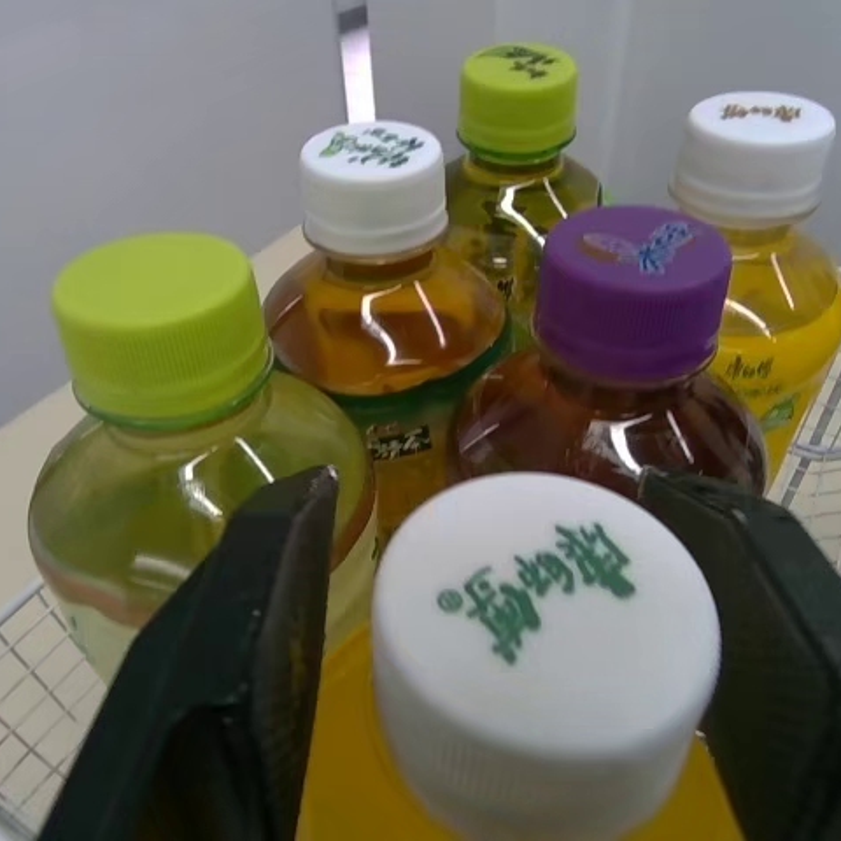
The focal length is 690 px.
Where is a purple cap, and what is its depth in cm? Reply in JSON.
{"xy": [633, 284], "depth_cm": 10.6}
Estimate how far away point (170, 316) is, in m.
0.101
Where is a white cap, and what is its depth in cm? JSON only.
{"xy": [540, 717], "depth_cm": 6.1}
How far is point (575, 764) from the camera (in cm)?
6.0
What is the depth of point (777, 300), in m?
0.160
